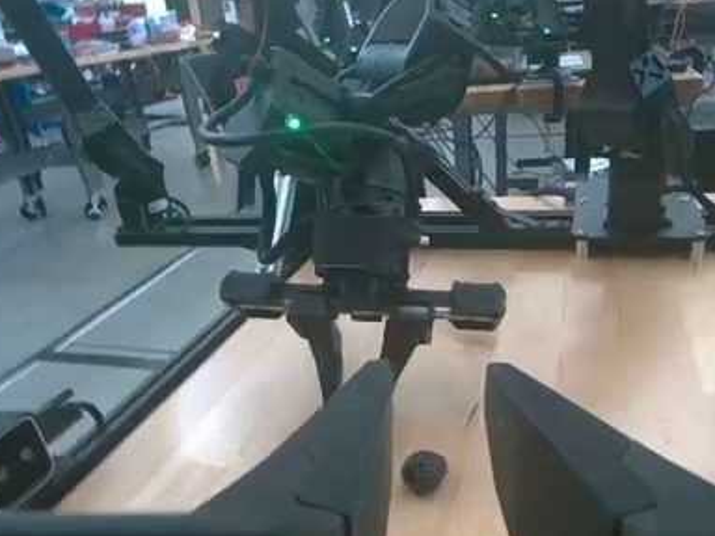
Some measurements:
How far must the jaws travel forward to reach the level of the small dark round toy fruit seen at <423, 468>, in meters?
0.180 meters or so.
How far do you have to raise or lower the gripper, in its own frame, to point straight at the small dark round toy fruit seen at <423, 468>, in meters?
Shift 0.150 meters down.
